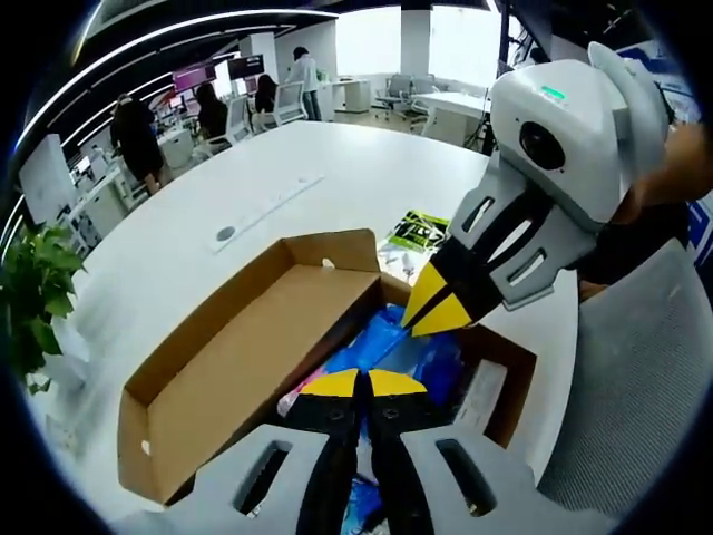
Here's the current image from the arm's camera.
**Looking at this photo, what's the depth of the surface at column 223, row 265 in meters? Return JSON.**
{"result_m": 0.334}

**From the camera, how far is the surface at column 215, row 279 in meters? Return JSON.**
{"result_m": 0.315}

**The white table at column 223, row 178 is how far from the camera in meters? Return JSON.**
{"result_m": 0.564}

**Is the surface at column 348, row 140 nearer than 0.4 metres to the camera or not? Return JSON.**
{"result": false}

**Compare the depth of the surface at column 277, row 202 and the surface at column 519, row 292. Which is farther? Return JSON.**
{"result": "surface at column 277, row 202"}

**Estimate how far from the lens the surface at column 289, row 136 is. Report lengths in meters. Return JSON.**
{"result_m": 0.781}

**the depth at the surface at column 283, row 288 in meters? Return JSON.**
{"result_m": 0.258}

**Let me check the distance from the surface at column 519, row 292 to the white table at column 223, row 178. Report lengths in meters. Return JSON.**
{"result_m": 0.725}

